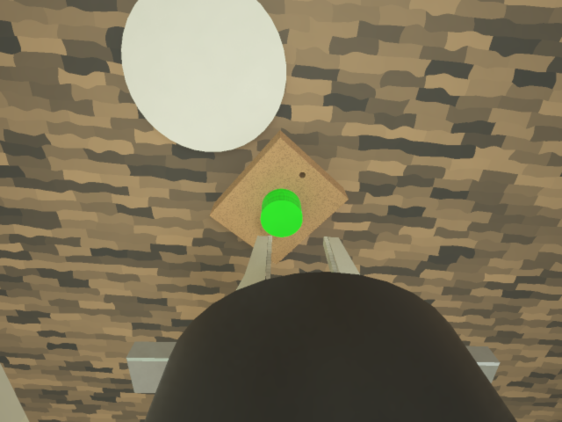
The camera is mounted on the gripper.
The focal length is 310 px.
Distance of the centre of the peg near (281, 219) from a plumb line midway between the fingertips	19 millimeters
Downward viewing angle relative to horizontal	62 deg
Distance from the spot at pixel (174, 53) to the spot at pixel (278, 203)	107 millimeters
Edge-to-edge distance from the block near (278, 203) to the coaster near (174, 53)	8 millimeters
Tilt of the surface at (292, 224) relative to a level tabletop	0 deg
